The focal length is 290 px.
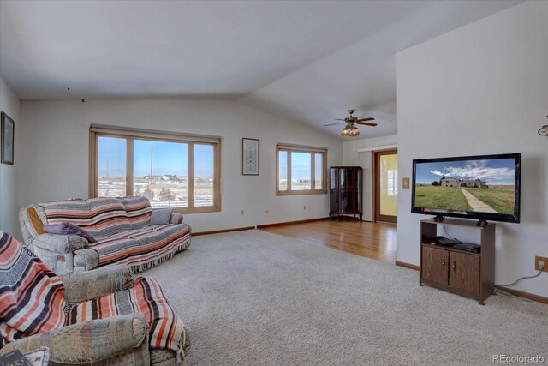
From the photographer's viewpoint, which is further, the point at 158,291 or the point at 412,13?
the point at 412,13

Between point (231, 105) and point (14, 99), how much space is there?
3.52 m

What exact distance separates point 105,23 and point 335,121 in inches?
202

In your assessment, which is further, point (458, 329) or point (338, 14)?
point (338, 14)

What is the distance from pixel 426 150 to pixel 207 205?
421cm

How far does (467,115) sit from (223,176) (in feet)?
14.5

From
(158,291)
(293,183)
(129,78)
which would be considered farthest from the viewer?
(293,183)

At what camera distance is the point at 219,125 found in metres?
6.05

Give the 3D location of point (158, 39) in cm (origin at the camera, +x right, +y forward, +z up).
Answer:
(-111, 278, 138)

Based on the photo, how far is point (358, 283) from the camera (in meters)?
3.10

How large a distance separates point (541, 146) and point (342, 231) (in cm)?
393

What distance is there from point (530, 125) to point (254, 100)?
459 cm

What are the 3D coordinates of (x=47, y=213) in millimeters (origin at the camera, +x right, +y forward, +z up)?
(-2644, 3365, -350)

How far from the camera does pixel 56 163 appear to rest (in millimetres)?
4402

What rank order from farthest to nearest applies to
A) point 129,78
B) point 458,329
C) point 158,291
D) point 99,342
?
point 129,78 > point 458,329 > point 158,291 > point 99,342

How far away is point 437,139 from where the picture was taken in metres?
3.31

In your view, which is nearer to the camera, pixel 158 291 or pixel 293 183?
pixel 158 291

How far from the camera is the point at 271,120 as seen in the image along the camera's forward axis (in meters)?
6.89

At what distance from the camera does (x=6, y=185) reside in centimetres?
353

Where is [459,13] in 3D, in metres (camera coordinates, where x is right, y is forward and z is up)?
(1.80, 2.80, 1.65)

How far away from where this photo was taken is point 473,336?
2.05 m

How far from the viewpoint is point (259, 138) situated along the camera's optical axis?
6648 millimetres

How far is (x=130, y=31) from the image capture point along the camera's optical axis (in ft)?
8.29
